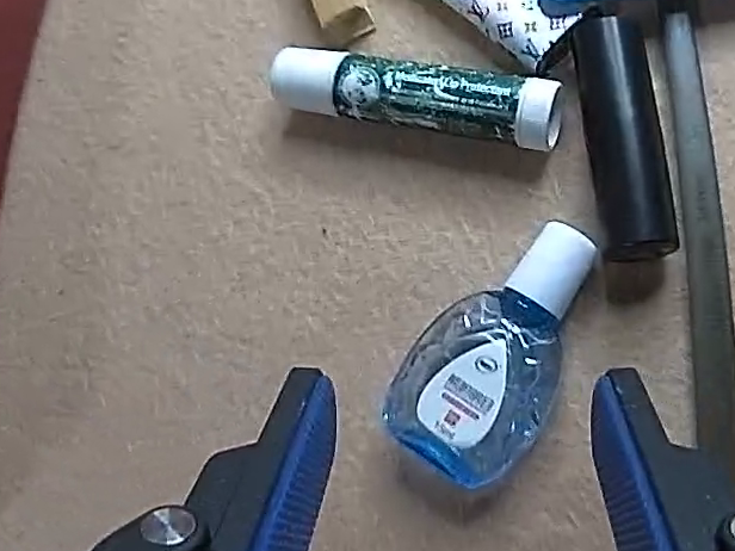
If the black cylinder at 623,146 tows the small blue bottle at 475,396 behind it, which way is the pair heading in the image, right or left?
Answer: right
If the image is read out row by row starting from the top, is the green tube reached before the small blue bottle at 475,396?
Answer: yes
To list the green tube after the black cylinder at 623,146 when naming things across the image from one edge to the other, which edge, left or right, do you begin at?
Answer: right
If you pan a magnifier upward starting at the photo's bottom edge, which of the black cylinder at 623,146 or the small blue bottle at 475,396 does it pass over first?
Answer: the small blue bottle
